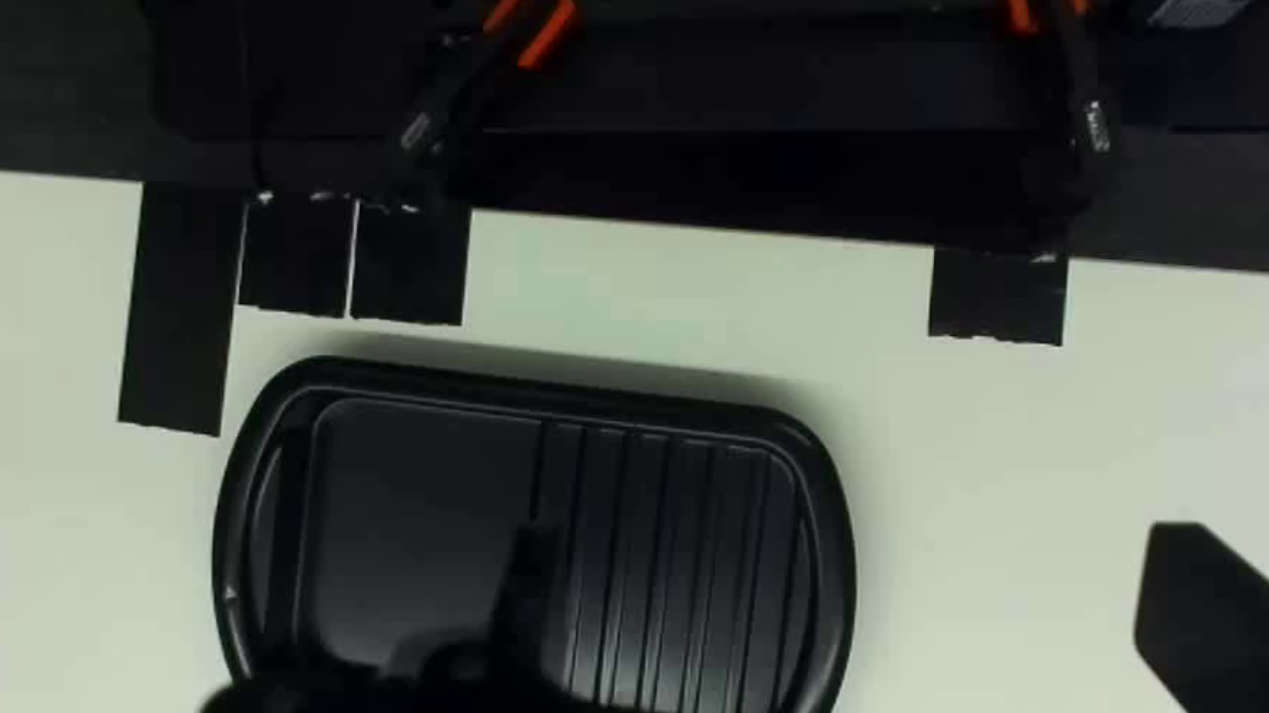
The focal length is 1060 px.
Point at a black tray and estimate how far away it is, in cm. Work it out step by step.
Location: (398, 463)
Edges: (224, 485), (851, 617)
Span in the image = √((851 - 224)² + (617 - 485)²) = 641 px
Actual span ≈ 26.1 cm
Distance = focal length · actual span / span in the image = 1060 · 26.1 / 641 = 43.2 cm
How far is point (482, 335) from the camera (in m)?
0.45
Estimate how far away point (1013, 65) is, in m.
0.44
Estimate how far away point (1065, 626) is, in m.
0.41
